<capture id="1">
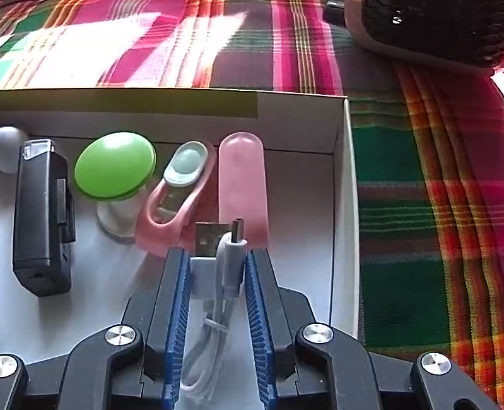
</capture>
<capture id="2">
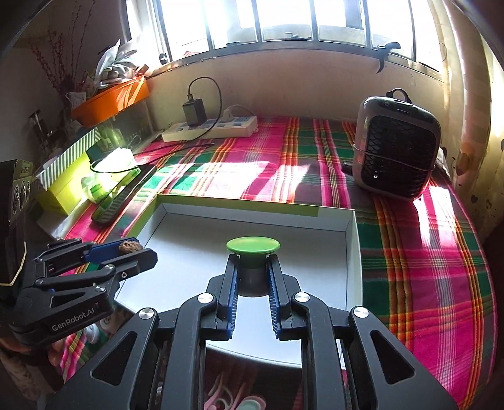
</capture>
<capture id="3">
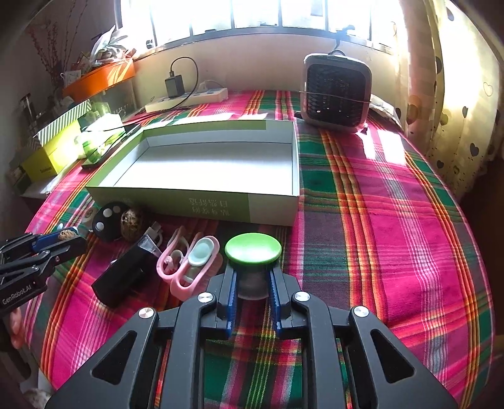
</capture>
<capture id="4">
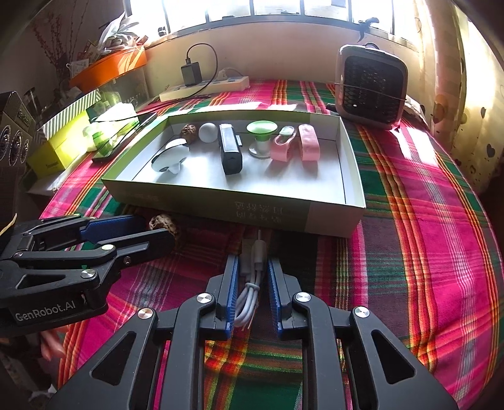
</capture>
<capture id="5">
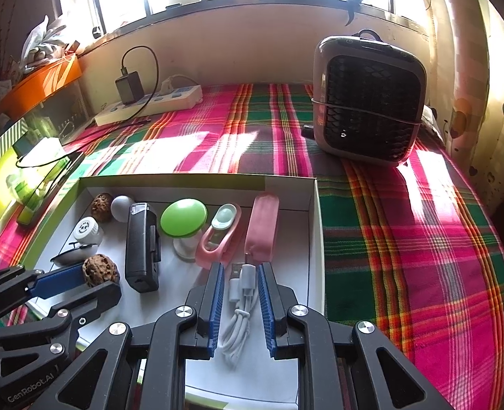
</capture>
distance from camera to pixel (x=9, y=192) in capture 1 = 173 millimetres
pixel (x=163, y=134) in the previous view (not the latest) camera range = 247 millimetres
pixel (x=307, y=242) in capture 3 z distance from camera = 153 millimetres
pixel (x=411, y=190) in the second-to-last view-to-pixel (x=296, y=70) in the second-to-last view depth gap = 284 millimetres
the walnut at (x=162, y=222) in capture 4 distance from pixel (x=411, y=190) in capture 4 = 245 millimetres
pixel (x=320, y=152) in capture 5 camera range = 239 millimetres
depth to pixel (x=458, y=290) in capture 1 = 142 millimetres
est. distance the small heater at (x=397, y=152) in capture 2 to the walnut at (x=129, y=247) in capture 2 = 300 millimetres
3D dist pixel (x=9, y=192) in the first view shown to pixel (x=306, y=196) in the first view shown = 149 millimetres
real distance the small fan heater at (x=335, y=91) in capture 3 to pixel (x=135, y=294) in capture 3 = 355 millimetres
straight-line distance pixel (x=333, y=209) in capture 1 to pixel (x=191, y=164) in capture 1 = 62 millimetres
